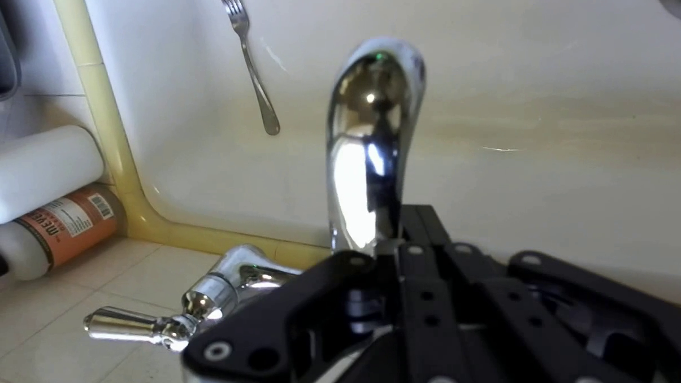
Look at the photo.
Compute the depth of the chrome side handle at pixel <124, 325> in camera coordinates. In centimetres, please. 24.6 centimetres from the camera.
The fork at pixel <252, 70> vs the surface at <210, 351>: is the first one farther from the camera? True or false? true
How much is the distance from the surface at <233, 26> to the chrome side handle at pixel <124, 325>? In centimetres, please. Best guess: 41.8 centimetres.
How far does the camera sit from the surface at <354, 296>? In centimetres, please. It's about 11.7 centimetres away.
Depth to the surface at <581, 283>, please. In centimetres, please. Depth: 11.0 centimetres.
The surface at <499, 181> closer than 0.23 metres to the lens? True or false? false
